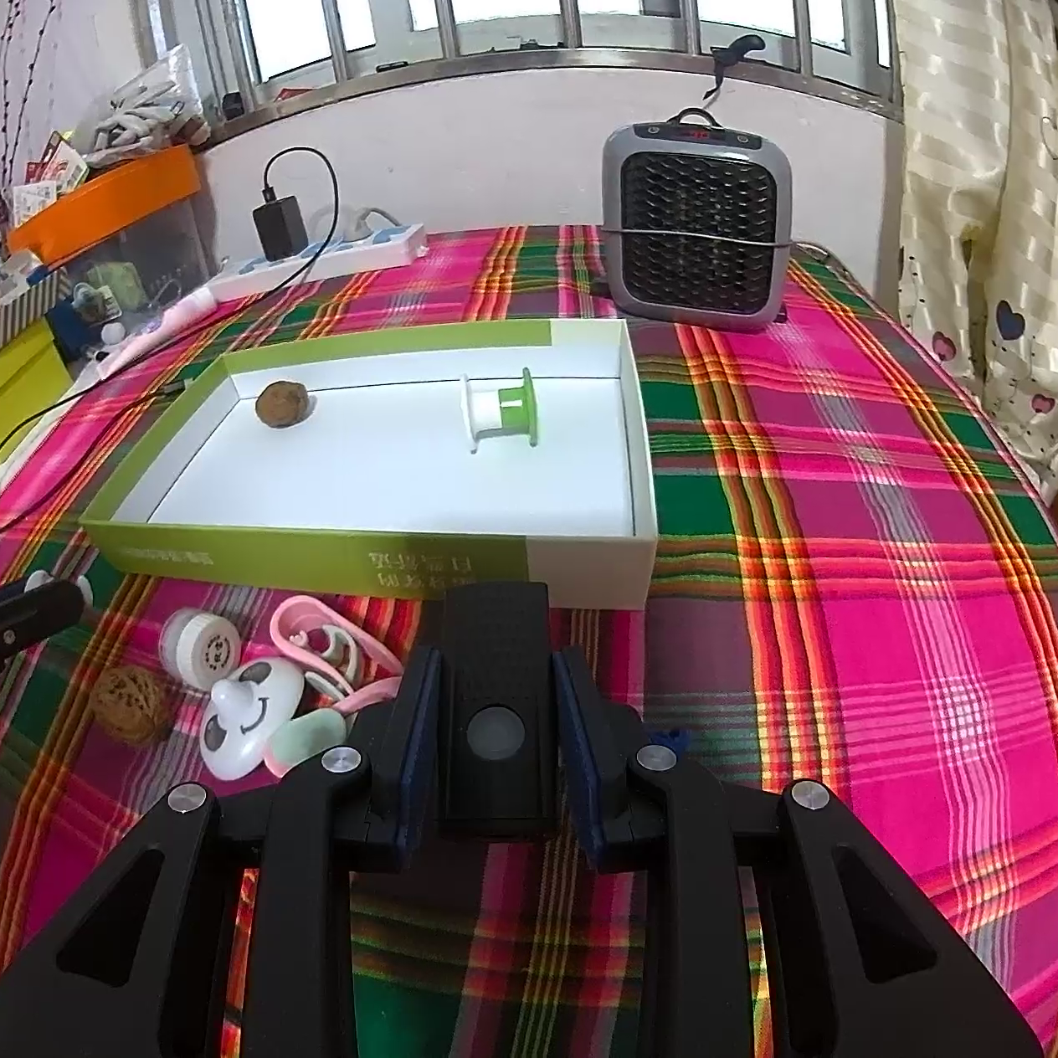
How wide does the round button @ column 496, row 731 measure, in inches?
I'd say 0.5 in.
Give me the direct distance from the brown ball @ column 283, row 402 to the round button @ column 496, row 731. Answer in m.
The distance is about 0.212 m.
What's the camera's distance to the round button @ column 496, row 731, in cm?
Approximately 10.4 cm.
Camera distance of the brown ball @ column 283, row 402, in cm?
Estimated at 24.8 cm.
